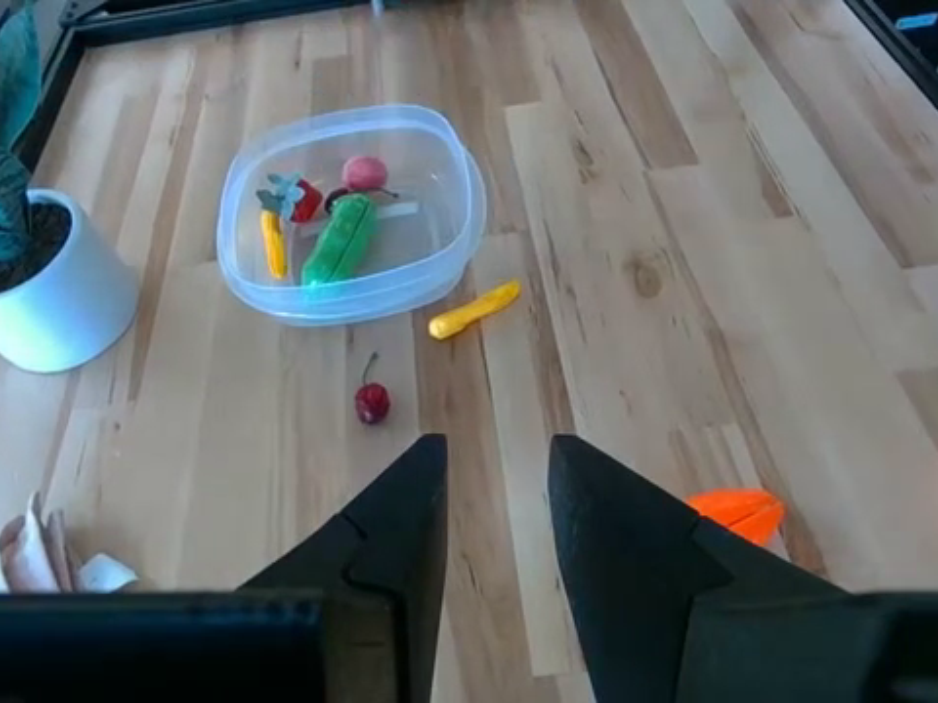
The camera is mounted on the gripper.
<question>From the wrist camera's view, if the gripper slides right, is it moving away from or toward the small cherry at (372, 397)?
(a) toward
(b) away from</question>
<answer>b</answer>
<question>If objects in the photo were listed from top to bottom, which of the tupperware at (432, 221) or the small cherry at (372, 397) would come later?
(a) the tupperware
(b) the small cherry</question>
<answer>b</answer>
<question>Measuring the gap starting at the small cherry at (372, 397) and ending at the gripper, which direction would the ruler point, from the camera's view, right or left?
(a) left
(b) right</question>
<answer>b</answer>
